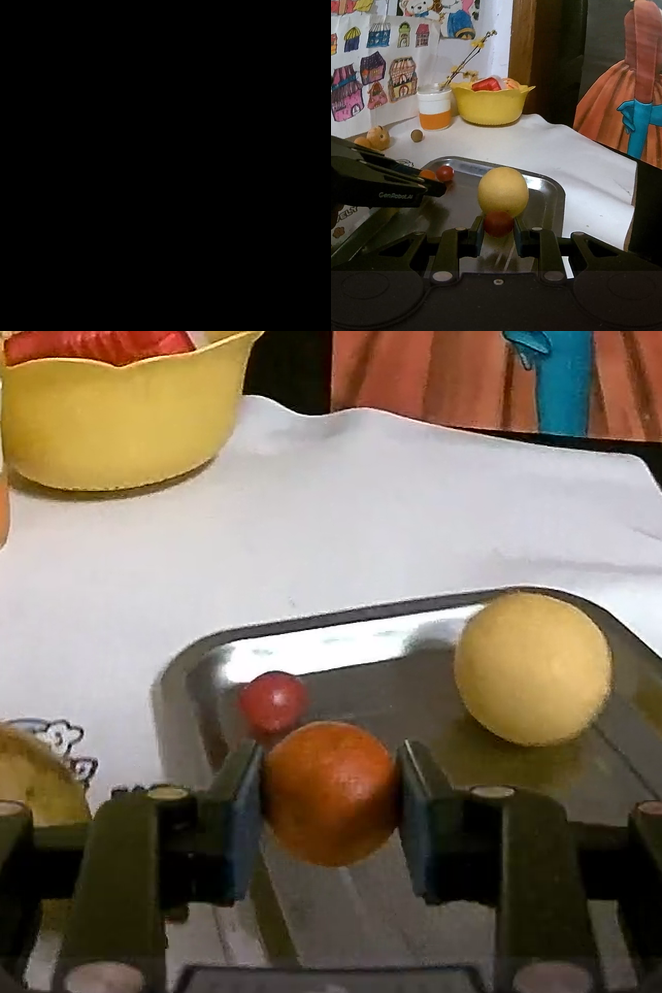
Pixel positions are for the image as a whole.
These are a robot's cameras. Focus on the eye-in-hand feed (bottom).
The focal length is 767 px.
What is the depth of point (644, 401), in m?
0.850
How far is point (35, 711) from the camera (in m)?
0.293
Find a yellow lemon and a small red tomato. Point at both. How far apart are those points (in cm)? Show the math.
Yellow lemon: pixel (532, 667), depth ≈ 26.1 cm
Small red tomato: pixel (271, 701), depth ≈ 28.0 cm
Offset in the image plane ≈ 9.4 cm
Depth offset = 28.0 − 26.1 = 1.9 cm
Straight-line distance = √(offset in the image plane² + depth offset²) = √(9.4² + 1.9²) = 9.6 cm
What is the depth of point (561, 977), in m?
0.060
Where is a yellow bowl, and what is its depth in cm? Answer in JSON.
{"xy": [127, 423], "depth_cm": 42.2}
